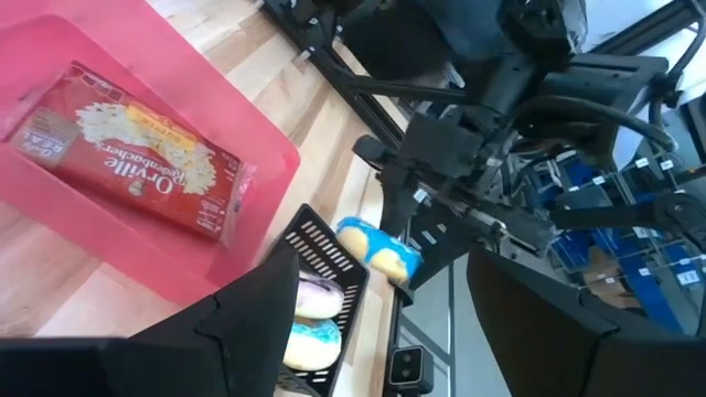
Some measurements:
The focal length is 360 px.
Q: Please give the horizontal and the vertical move that line up the jaws with the red popcorn packet. Report lengths in centimeters. Digits only. Use signs: + is left and up.
A: 20.6, 0.2
Q: How much reach is still needed along the approach axis to get level with the basket seen at x=327, y=260? Report lengths in centimeters. Digits only.
A: 25.0
Q: Does the pink bin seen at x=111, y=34 lie left or right of the jaws?
A: left
Q: Estimate how much forward motion is left before the fingertips come level with the red popcorn packet. Report lengths in centimeters. Digits only.
A: 18.1
Q: Whether the basket seen at x=327, y=260 is to the gripper's right.
A: Nope
